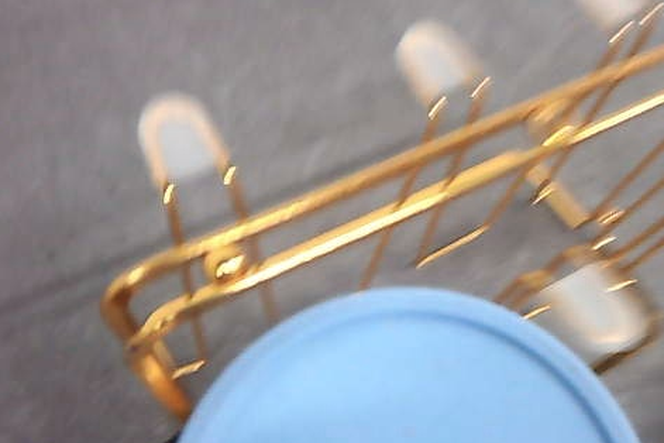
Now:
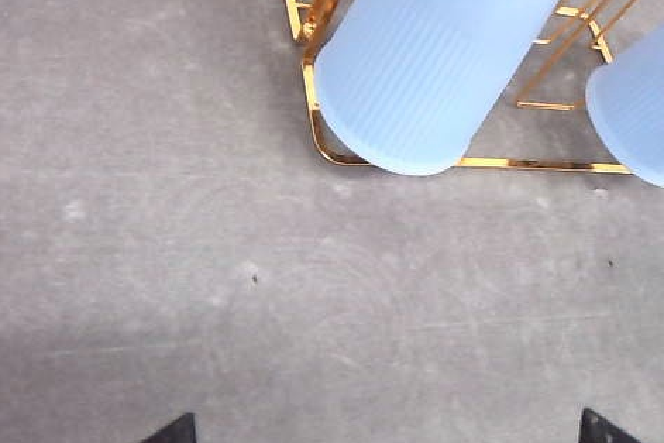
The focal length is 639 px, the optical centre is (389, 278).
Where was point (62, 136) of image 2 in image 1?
out of view
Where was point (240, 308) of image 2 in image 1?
out of view
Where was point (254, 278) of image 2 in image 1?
out of view
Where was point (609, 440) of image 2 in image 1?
on the gripper
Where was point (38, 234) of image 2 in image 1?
out of view
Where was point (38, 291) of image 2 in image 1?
out of view
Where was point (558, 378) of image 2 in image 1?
out of view
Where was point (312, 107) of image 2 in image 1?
out of view
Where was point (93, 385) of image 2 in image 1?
out of view
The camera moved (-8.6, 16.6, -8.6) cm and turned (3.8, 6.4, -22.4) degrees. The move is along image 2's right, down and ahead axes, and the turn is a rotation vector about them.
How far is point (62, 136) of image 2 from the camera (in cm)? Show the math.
Same point in image 1: out of view, so can't triangulate
Depth by eye ≈ 28.5 cm
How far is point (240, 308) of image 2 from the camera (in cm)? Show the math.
Same point in image 1: out of view, so can't triangulate
Depth by eye ≈ 28.8 cm
